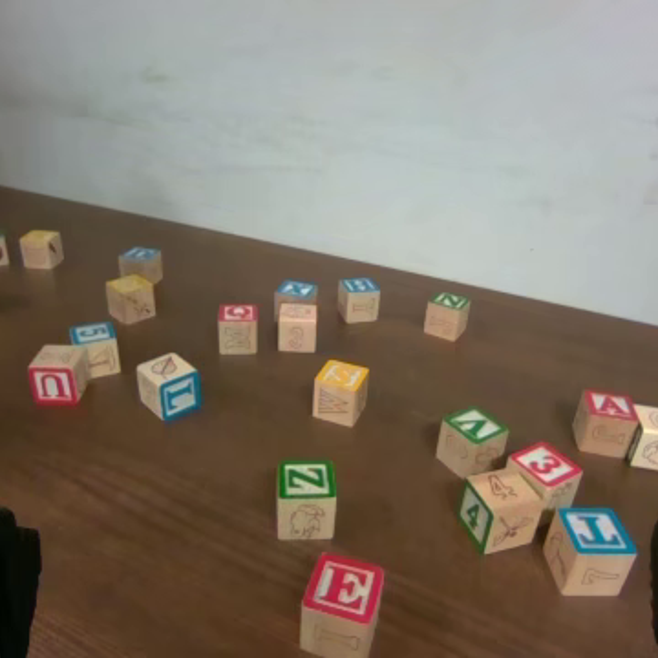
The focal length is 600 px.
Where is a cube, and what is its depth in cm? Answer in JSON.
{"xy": [591, 551], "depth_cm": 28.3}
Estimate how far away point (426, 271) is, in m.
0.649
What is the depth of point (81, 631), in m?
0.267
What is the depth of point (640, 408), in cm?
39.0
